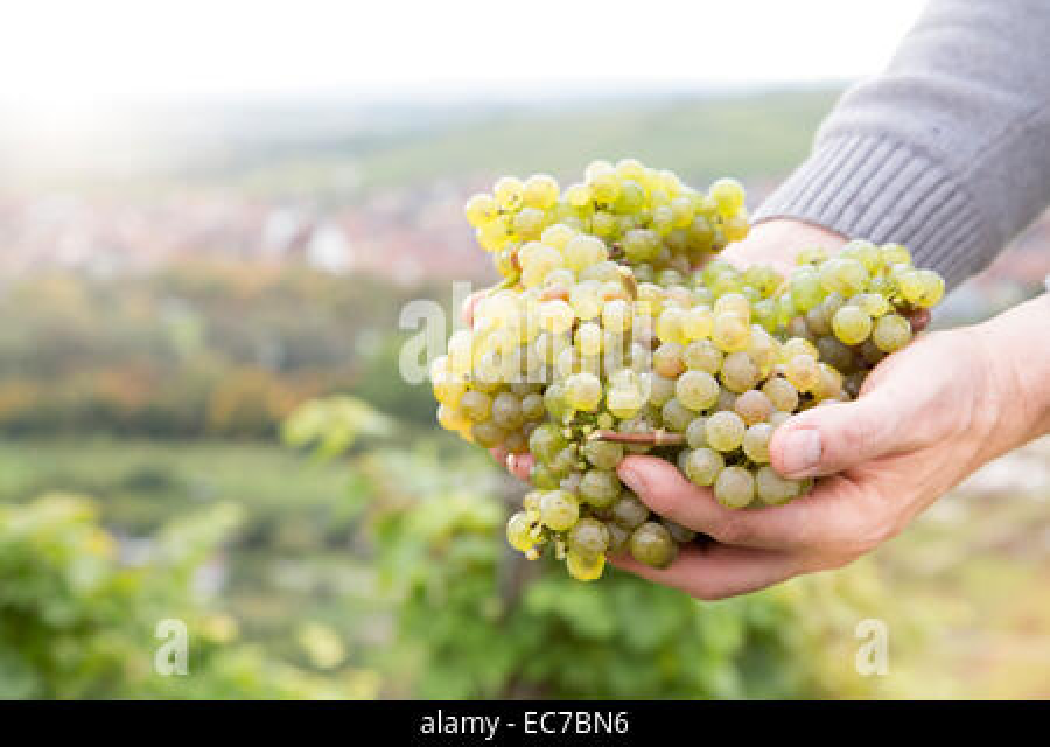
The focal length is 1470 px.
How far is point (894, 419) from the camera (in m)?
0.529
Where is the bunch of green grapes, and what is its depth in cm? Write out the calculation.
Location: (652, 348)
Endpoints: (442, 400), (941, 283)
Apparent size = √((941 - 442)² + (400 - 283)²) = 513 px
Physical size ≈ 19.2 cm
Distance from the camera = focal length · physical size / apparent size = 1470 · 19.2 / 513 = 55.0 cm
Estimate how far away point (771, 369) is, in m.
0.536
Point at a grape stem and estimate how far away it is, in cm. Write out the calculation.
Location: (640, 437)
Endpoints: (589, 437), (684, 440)
Apparent size = √((684 - 589)² + (440 - 437)²) = 95 px
Physical size ≈ 3.5 cm
Distance from the camera = focal length · physical size / apparent size = 1470 · 3.5 / 95 = 54.2 cm
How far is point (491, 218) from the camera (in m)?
0.610
